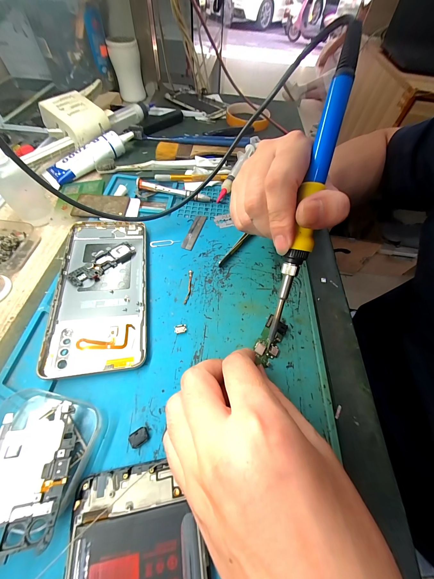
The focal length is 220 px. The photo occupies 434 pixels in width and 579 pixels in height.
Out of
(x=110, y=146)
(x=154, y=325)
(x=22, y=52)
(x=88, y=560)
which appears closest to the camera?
(x=88, y=560)

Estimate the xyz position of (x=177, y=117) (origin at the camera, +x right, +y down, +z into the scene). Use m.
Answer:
(-0.072, -0.311, 0.401)

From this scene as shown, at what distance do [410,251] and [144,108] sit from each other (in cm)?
123.6

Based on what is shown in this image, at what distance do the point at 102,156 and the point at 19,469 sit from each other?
34.1 cm

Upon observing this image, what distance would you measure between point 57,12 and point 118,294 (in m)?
0.462

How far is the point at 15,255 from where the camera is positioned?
0.227 m

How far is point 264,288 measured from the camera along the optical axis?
0.728 feet

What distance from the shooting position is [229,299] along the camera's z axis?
0.699ft

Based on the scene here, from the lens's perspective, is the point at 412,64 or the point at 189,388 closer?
the point at 189,388

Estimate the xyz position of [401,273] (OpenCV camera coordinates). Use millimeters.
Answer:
(966, -83, 1157)

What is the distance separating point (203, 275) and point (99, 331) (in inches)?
4.19

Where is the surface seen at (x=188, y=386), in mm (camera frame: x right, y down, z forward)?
(-17, 56, 128)

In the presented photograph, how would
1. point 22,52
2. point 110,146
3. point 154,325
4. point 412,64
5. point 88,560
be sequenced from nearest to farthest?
point 88,560
point 154,325
point 110,146
point 22,52
point 412,64

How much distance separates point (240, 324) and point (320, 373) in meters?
0.075

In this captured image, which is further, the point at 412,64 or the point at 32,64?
the point at 412,64

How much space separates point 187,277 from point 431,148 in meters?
0.308

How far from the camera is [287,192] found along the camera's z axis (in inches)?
5.54

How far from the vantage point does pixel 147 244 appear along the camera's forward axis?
246 mm

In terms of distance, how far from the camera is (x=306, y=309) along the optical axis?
21.1 centimetres

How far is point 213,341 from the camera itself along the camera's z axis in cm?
19.1

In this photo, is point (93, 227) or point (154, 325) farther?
point (93, 227)

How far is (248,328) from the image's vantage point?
198 millimetres

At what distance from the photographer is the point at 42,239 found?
24.8 centimetres
